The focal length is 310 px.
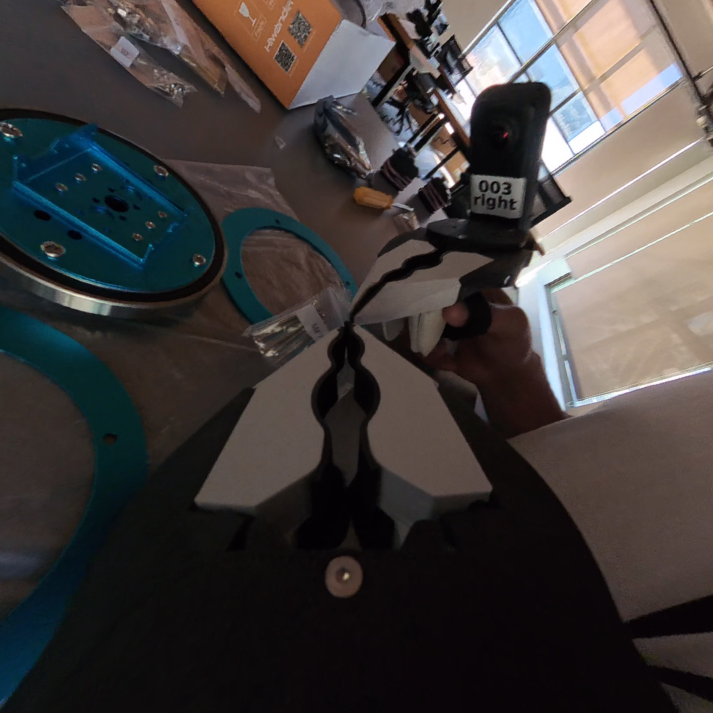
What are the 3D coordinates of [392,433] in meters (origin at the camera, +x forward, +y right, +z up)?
(0.081, 0.009, -0.020)

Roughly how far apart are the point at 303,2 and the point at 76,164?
0.27m

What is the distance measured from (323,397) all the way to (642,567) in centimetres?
19.0

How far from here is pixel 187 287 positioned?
5.48 inches

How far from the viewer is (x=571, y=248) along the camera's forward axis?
469.2cm

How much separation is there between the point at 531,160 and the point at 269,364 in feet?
0.68

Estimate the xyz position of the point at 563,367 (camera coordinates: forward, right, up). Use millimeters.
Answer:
(2776, 1799, -94)

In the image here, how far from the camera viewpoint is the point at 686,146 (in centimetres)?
433.9

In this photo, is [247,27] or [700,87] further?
[700,87]

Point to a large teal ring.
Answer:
(114,421)

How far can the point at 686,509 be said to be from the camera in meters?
0.17

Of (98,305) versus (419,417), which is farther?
(98,305)

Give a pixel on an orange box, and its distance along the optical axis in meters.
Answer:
[268,36], 0.281 meters

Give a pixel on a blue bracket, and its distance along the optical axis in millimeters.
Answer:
[90, 211], 120 millimeters

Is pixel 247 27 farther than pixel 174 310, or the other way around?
pixel 247 27

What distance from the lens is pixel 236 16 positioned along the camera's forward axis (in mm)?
277

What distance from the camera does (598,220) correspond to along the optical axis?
4920 millimetres

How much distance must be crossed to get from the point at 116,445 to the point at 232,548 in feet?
0.27

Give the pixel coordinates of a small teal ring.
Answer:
(236,251)

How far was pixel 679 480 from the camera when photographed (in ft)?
0.59

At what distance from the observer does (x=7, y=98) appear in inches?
5.32
